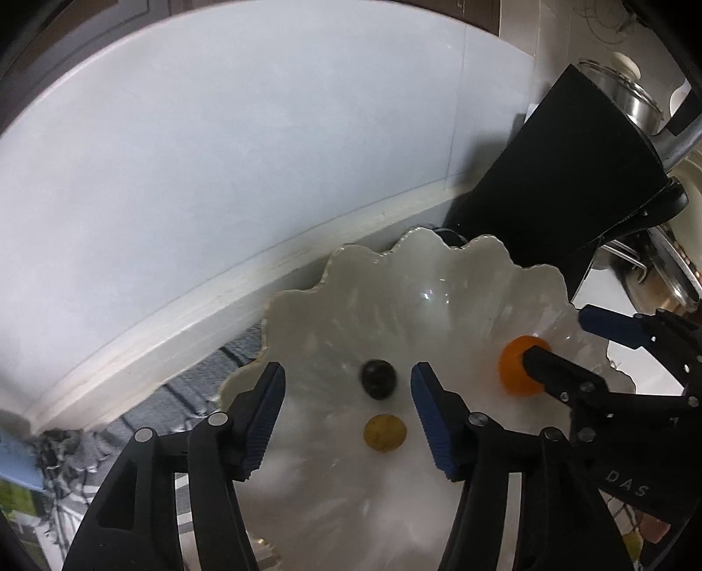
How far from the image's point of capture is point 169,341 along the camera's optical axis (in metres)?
0.184

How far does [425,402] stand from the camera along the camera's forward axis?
93 millimetres

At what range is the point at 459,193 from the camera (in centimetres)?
28.9

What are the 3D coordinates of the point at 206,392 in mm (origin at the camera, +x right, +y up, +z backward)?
(-117, -78, -192)

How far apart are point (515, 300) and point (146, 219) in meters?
0.281

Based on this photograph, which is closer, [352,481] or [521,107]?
[352,481]

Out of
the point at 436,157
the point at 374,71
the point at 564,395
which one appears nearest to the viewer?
the point at 564,395

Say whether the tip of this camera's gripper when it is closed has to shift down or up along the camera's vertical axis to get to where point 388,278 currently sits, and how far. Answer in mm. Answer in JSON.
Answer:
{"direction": "up", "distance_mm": 50}

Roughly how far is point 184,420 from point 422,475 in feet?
0.625

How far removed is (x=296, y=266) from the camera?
222 mm

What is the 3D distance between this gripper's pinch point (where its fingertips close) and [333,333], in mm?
58

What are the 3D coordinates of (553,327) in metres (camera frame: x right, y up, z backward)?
(0.172, -0.024, -0.178)

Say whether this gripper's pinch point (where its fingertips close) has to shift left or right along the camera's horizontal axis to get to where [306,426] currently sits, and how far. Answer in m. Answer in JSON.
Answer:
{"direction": "left", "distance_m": 0.027}

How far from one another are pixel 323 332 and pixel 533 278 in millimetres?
176

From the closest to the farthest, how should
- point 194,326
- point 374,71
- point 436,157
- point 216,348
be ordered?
point 374,71 → point 194,326 → point 216,348 → point 436,157

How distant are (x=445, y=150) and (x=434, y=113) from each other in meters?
0.054

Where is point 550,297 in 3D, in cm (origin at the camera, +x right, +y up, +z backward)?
(16.9, 0.1, -17.9)

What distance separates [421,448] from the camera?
6.42 inches

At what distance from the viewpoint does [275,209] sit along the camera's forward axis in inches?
7.42

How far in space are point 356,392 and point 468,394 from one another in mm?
88

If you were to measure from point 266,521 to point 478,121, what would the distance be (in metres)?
0.396

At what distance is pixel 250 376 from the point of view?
14.3cm

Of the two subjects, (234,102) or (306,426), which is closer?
(234,102)

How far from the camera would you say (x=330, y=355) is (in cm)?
18.6

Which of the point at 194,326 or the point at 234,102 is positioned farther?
the point at 194,326

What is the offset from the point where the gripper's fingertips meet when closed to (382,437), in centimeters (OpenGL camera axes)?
(2.2, -5.3, -2.3)

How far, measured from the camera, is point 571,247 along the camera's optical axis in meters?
0.161
